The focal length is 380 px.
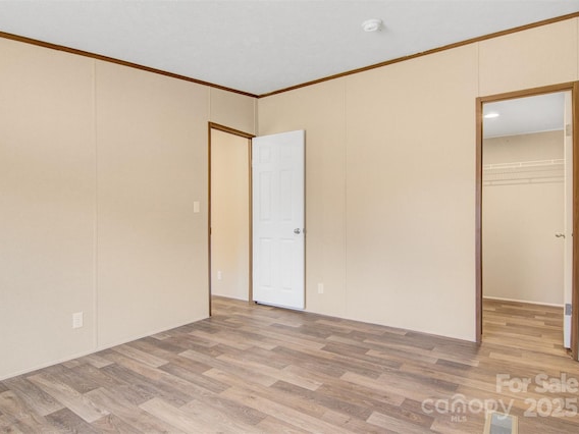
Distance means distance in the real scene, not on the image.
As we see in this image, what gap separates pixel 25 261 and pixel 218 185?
9.33 feet

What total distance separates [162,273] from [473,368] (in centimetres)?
283

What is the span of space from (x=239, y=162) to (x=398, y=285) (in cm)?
260

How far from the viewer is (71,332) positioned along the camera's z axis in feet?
10.0

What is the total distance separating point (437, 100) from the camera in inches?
140

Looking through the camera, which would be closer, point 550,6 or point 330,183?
point 550,6

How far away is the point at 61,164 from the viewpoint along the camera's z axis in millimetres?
3004

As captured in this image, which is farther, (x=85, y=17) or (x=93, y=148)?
(x=93, y=148)

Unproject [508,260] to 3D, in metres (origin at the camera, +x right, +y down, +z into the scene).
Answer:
(3.05, 0.61, 5.43)

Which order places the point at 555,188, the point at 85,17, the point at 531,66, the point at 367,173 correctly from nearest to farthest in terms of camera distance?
the point at 85,17, the point at 531,66, the point at 367,173, the point at 555,188

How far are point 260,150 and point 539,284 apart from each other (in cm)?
411

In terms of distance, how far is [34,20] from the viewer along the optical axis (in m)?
2.63

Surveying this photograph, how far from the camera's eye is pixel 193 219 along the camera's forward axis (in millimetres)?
4026

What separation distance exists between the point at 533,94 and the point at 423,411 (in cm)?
260

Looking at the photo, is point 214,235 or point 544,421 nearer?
point 544,421

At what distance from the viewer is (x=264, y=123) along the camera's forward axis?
478 cm

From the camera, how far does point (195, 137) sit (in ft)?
13.3

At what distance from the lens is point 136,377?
8.80 feet

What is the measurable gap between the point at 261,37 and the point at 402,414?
290 centimetres

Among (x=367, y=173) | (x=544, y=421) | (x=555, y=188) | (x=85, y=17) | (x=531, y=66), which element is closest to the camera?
(x=544, y=421)

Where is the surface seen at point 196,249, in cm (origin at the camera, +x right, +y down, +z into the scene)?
(-101, 35, 406)

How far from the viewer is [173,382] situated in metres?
2.60

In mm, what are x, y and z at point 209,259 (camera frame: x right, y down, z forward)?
(-896, 472, 4203)
